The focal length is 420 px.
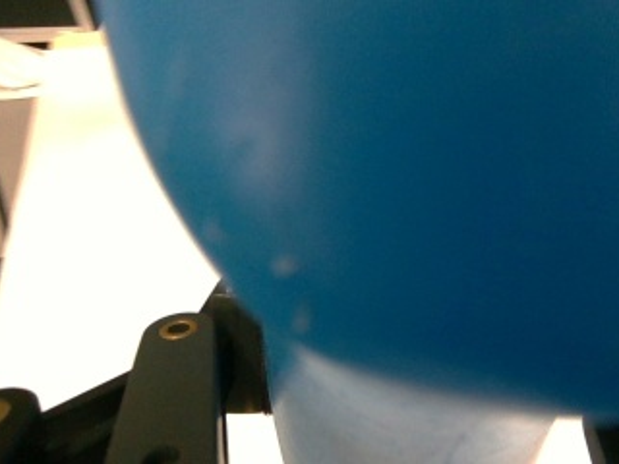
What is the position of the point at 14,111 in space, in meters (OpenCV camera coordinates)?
(-1.084, -0.447, 1.642)

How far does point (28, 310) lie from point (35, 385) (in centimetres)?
5.7

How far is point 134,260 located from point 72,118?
211 millimetres

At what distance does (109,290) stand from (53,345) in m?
0.047

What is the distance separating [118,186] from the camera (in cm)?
38.0

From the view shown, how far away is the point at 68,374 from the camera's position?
26.8 centimetres

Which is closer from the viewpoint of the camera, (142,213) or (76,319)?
(76,319)

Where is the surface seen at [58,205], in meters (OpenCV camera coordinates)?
(-0.205, -0.021, 0.363)

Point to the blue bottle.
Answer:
(478, 194)

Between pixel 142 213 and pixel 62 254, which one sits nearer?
pixel 62 254

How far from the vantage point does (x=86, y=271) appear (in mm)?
319

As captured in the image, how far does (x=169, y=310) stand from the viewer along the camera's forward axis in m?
0.299

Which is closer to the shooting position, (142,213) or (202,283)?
(202,283)

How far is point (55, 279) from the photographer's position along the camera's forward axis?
1.032ft

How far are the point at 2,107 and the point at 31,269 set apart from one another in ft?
5.608

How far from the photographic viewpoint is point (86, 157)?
15.95 inches

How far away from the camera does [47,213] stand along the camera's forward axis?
1.171 feet

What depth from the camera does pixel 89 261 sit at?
1.068 ft
